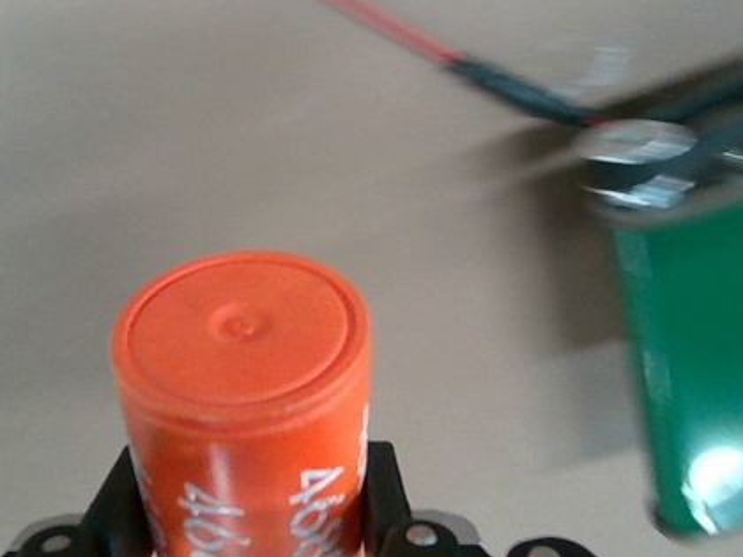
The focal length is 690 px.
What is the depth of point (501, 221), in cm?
29.4
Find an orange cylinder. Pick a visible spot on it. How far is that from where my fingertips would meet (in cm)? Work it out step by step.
Where the fingertips would meet: at (259, 478), depth: about 16.4 cm
Orange cylinder: at (239, 352), depth: about 11.6 cm
Forward = object depth - fingertip depth = 11.6 - 16.4 = -4.8 cm
Right of the fingertips: about 0.0 cm
Down from the fingertips: about -4.0 cm
Distance = sqrt(forward^2 + right^2 + down^2) = sqrt((-4.8)^2 + 0.0^2 + (-4.0)^2) = 6.2 cm
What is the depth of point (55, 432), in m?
0.332
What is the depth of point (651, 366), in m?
0.249
